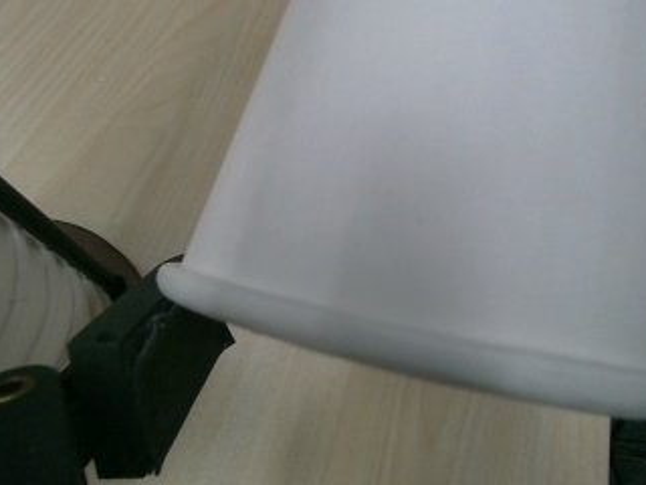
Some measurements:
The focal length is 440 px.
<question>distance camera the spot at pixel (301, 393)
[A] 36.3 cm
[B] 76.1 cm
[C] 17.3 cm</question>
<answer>[C] 17.3 cm</answer>
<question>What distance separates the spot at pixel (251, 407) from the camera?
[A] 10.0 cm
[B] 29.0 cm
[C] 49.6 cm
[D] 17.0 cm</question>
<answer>[D] 17.0 cm</answer>
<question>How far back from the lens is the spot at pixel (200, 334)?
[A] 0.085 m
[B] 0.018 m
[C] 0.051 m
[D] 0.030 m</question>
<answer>[A] 0.085 m</answer>
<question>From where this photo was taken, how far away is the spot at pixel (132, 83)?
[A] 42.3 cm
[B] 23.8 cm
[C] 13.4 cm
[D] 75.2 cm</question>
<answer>[B] 23.8 cm</answer>
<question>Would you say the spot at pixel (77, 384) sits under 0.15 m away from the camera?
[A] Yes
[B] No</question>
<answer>[A] Yes</answer>
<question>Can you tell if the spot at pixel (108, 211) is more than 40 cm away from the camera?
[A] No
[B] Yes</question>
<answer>[A] No</answer>
